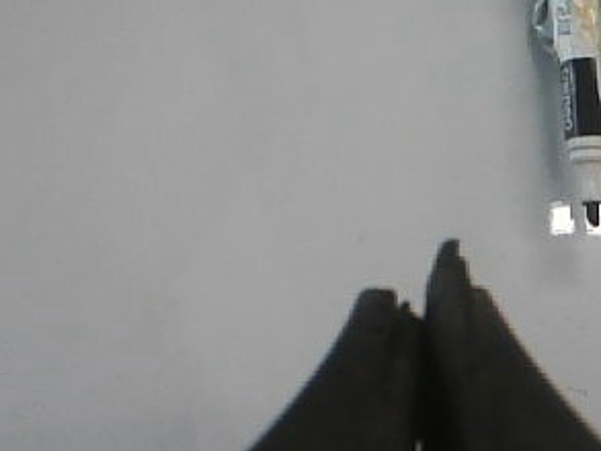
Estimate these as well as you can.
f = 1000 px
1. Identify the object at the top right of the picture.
It is a white marker with a black band and a dark tip pointing down.
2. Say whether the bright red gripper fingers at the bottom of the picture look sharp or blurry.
Blurry, but they're dark grey or black, not red.
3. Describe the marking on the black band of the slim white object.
Pale lettering running lengthwise
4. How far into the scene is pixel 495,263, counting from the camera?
361mm
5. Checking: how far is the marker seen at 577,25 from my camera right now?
339mm
